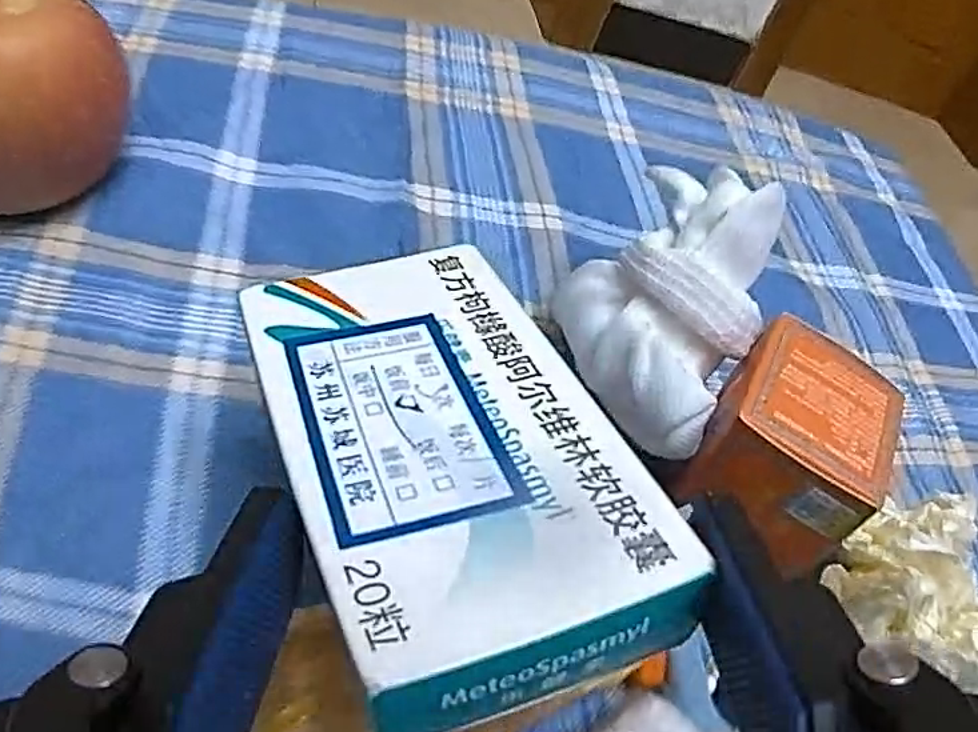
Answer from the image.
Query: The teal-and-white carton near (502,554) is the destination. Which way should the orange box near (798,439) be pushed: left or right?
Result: left
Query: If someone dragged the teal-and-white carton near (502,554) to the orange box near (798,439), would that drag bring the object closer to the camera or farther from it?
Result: farther
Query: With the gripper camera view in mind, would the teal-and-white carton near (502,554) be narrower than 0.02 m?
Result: nope
